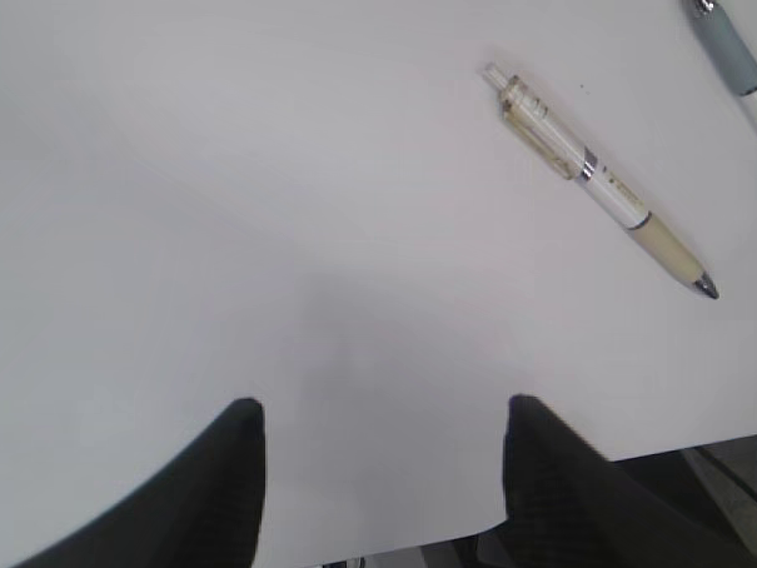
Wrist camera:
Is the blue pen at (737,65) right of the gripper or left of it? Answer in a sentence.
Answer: To center on the blue pen at (737,65), the arm must translate right.
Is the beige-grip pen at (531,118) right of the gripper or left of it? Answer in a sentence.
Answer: To center on the beige-grip pen at (531,118), the arm must translate right.
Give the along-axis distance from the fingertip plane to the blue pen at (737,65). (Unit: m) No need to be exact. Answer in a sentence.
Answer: The remaining forward travel before the fingers are even with the blue pen at (737,65) is 0.18 m.
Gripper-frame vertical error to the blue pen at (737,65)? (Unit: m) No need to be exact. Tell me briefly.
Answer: You'd move 0.06 m up.
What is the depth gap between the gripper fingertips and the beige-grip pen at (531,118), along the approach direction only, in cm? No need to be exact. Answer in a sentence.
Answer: The gripper's remaining advance to be level with the beige-grip pen at (531,118) is 16 cm.
